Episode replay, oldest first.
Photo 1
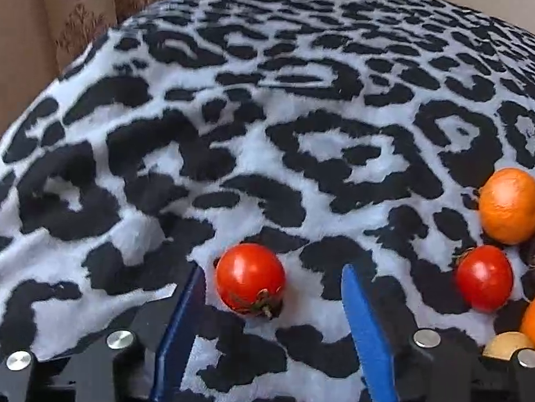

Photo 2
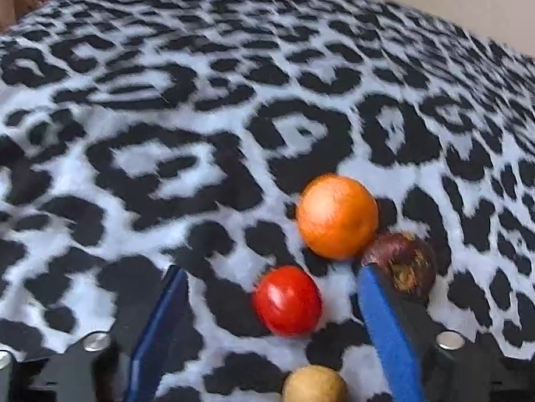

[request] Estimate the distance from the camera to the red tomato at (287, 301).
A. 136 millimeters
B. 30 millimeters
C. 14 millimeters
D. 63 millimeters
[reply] A
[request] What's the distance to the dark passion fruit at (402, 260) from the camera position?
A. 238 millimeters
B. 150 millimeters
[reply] B
